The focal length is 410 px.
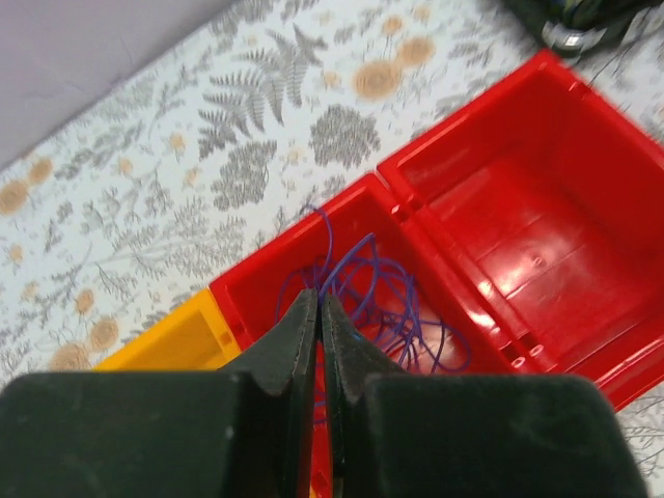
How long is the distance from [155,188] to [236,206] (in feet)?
0.288

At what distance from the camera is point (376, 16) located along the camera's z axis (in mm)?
367

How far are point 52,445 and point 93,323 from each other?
0.368 meters

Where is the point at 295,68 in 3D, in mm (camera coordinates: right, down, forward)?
(-26, -169, 372)

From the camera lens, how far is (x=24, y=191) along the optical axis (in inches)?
16.33

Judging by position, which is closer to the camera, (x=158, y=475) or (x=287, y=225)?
(x=158, y=475)

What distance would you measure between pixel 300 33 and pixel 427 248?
0.906 feet

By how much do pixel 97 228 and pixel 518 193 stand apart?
361 millimetres

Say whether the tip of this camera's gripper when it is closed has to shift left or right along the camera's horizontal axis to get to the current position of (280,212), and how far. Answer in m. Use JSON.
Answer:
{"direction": "left", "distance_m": 0.034}

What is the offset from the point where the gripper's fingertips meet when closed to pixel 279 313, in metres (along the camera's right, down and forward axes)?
(-0.028, 0.023, 0.123)

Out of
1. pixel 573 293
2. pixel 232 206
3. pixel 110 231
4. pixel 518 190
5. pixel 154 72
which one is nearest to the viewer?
pixel 573 293

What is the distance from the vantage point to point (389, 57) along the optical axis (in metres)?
0.350

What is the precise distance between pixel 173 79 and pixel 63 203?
16.5cm

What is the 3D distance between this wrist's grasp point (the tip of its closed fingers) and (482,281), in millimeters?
97

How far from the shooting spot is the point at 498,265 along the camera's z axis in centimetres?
27.6

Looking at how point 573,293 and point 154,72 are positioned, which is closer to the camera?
point 573,293

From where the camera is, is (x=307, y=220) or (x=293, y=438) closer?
(x=293, y=438)

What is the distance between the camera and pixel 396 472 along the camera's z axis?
29 mm

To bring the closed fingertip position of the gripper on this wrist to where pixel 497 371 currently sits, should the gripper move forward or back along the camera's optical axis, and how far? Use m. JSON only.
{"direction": "forward", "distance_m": 0.061}

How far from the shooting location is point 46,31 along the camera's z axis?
0.350 meters

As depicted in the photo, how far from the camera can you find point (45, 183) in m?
0.411

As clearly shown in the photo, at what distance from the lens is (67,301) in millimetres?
362

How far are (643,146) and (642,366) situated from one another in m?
0.112

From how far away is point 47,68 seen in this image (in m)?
0.375

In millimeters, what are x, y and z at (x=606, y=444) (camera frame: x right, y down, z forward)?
(21, 15, 30)

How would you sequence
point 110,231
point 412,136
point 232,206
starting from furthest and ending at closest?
point 110,231
point 232,206
point 412,136

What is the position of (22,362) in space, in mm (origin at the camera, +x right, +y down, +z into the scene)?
(-267, 97, 356)
